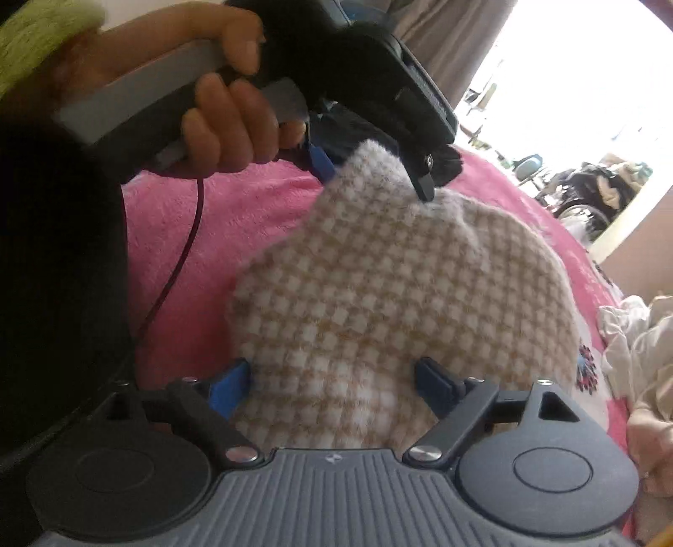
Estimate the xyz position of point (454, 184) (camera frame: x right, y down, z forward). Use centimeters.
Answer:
(17.5, -15.9, 42.4)

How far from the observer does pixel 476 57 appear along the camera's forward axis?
103.2 centimetres

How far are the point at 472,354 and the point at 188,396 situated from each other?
11.8cm

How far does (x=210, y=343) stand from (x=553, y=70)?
10.437 feet

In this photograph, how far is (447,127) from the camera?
130 mm

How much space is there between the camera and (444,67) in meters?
1.132

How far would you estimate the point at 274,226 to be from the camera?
0.218 meters

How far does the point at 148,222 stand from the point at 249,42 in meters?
0.138

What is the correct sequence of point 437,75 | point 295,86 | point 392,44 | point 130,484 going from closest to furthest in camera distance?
point 130,484
point 392,44
point 295,86
point 437,75

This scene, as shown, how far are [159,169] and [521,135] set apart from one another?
3103 millimetres

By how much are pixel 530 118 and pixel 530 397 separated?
311.5 centimetres

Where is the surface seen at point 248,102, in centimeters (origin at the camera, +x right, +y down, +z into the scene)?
(-4.0, -8.4, 11.8)

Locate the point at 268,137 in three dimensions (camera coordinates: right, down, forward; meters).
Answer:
(-0.033, -0.075, 0.136)

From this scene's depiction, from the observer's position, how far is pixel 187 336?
15.3 centimetres

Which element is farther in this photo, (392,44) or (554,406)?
(392,44)

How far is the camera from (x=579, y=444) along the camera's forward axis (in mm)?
48

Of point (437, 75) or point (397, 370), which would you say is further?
point (437, 75)

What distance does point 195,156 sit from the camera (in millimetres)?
118

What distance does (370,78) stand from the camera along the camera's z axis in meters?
0.117

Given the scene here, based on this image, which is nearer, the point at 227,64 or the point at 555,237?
the point at 227,64

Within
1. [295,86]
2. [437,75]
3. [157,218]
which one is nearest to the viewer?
[295,86]

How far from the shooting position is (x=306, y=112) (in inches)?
5.76

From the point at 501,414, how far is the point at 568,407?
20mm
